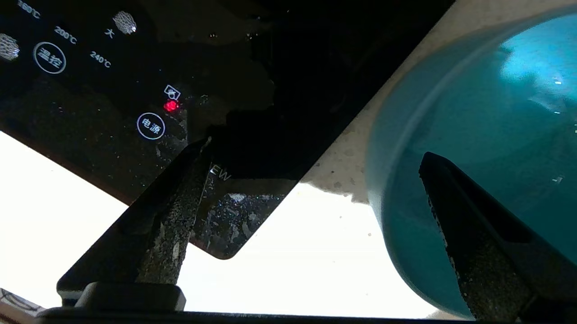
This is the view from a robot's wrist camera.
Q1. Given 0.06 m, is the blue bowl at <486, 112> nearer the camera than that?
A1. No.

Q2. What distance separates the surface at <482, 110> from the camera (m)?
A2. Around 0.129 m.

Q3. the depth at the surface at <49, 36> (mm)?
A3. The camera is 113 mm from the surface at <49, 36>.

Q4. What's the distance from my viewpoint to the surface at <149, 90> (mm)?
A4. It's about 122 mm away.

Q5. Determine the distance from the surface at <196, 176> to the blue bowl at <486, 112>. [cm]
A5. That's roughly 12.6 cm.

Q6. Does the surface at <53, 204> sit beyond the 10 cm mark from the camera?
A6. Yes.

